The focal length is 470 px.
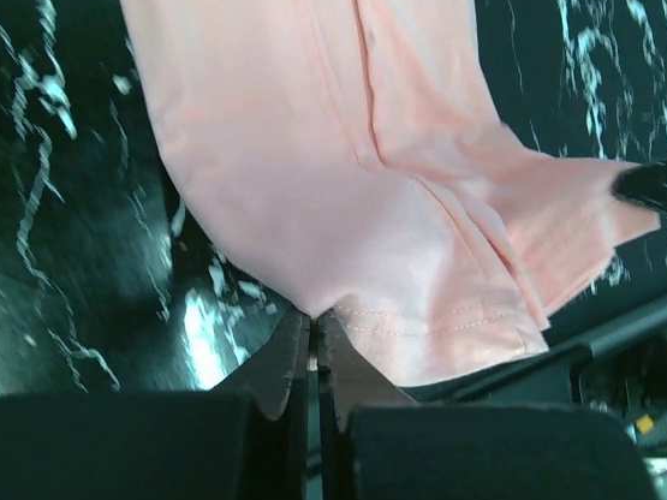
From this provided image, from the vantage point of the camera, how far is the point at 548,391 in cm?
36.9

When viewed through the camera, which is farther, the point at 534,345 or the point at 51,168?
the point at 51,168

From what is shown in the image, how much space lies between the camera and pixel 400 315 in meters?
0.168

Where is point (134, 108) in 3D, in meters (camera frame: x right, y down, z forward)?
(-0.102, -0.072, 0.236)

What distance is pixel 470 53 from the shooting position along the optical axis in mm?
326

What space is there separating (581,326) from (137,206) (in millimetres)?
361

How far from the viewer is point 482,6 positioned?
346 mm

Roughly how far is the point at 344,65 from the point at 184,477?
28.4cm

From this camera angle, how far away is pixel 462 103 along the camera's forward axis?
317mm

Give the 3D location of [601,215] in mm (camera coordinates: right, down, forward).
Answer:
(121, -15, 214)

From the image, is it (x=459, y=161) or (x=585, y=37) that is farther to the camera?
(x=585, y=37)

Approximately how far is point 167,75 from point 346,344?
19.5 centimetres

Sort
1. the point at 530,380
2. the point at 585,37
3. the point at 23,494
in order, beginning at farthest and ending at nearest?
the point at 585,37 > the point at 530,380 > the point at 23,494

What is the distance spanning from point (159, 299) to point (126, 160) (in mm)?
73

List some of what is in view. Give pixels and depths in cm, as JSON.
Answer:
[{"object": "stitched hem", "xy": [440, 321], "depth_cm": 17.6}]

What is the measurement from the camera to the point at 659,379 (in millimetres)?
394

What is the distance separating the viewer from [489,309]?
0.596 ft

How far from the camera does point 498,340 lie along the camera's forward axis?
18.0 centimetres
